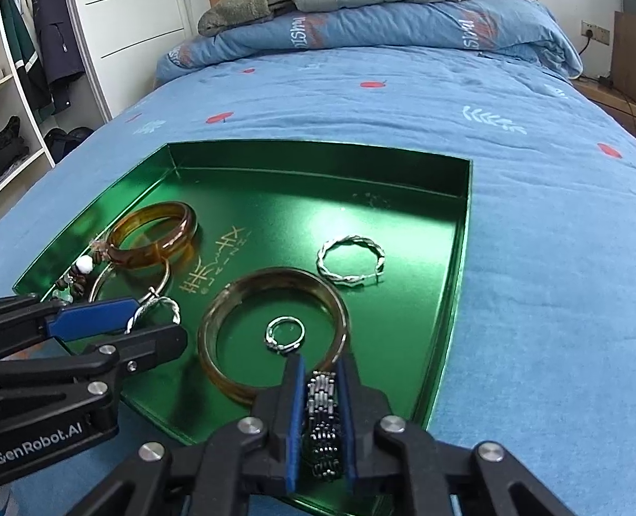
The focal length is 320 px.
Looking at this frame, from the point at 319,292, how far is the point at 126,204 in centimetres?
23.3

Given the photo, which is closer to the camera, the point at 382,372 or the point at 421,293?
the point at 382,372

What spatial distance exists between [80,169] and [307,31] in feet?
2.65

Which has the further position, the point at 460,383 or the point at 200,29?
the point at 200,29

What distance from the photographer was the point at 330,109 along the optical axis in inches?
15.75

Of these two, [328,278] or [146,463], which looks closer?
[146,463]

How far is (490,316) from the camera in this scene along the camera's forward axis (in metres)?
0.15

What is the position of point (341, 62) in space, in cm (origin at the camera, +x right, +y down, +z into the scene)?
(5.4, -46.7, 66.7)

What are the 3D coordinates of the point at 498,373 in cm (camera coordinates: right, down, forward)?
(8.3, 5.2, 12.5)

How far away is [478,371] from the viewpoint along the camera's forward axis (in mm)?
128

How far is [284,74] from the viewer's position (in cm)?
62.8

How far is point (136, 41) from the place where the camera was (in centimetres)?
111.7

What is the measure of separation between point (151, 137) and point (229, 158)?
273 mm

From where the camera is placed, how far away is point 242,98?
0.52 metres

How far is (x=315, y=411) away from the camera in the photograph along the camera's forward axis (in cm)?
10.3

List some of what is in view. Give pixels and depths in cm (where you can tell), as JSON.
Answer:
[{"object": "white wardrobe", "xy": [9, 54]}, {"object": "blue bed", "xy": [561, 217], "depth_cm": 19.6}]

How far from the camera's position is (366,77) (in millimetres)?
532

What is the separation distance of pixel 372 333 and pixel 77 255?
26.0cm
